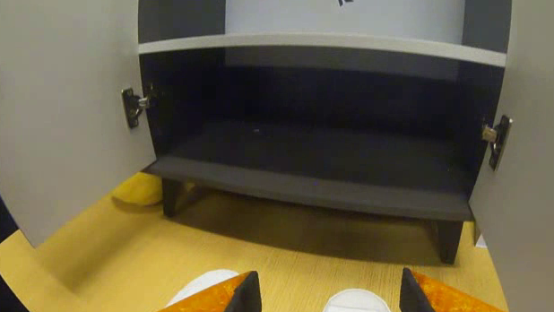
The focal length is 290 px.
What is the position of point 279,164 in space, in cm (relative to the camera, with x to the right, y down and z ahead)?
(0.3, 1.3, 37.9)

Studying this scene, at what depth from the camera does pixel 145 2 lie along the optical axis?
34.0cm

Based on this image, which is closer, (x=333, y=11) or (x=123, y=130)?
(x=123, y=130)

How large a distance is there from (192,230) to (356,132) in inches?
12.89

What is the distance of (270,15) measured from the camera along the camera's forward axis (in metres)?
0.523

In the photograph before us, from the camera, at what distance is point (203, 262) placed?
368 mm

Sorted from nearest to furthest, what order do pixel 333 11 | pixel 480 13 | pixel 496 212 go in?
1. pixel 496 212
2. pixel 480 13
3. pixel 333 11

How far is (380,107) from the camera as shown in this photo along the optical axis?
1.627ft

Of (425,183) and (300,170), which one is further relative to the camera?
(300,170)

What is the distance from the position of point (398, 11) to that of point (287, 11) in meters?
0.217

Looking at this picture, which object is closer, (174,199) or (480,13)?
(480,13)

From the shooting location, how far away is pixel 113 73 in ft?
1.077

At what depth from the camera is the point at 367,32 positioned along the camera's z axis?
472 mm

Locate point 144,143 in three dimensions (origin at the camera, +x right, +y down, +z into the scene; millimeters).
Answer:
(-205, -22, 407)

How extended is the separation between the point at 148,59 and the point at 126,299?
14.69 inches

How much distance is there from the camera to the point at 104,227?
439 millimetres

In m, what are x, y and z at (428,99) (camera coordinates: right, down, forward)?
(0.269, -0.118, 0.453)

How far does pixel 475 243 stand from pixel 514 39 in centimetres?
33.4

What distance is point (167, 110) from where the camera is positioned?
443 millimetres

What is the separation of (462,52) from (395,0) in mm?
316

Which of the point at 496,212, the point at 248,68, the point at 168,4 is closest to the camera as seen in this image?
the point at 496,212

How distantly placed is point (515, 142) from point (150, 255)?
0.478 metres

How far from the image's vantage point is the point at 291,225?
0.432m
